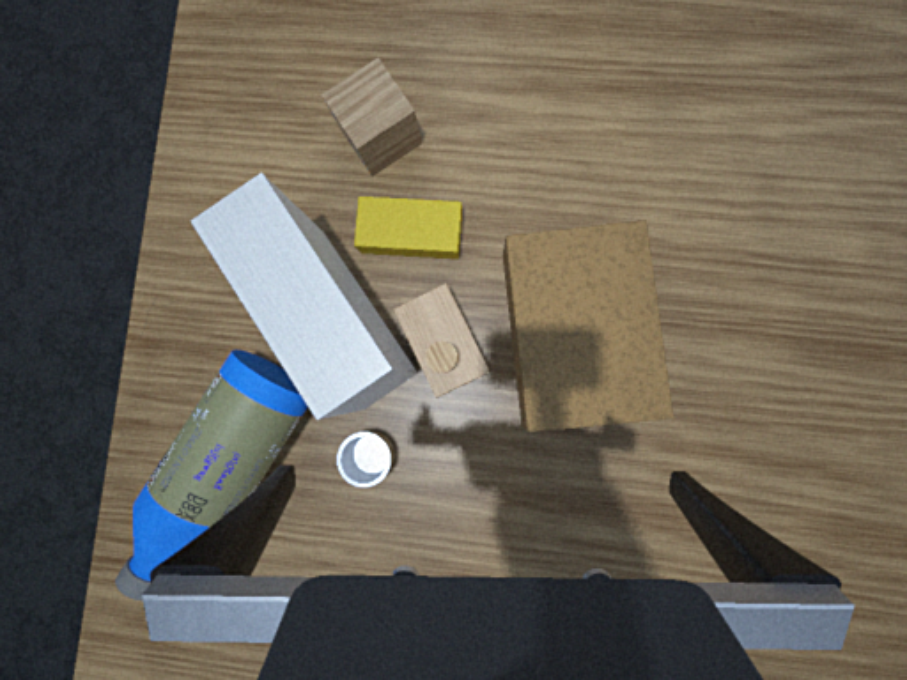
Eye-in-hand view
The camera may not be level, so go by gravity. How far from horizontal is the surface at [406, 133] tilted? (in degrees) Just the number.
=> 90
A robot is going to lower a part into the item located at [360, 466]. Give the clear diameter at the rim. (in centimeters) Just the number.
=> 3.1
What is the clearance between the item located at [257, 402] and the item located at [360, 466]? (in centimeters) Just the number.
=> 3.5
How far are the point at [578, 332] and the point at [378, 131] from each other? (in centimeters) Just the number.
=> 18.9
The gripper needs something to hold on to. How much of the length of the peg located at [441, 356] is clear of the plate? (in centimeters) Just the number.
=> 1.6
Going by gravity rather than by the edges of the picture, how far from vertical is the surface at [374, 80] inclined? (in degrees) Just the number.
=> 90
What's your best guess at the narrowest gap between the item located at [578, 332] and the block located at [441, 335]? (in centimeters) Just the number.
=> 1.9
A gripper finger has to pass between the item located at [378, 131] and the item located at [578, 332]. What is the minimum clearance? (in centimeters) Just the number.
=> 10.7
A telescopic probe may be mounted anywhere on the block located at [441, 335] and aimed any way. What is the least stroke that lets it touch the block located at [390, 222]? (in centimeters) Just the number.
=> 2.3
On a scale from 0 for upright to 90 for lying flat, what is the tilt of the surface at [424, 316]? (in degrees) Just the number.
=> 90
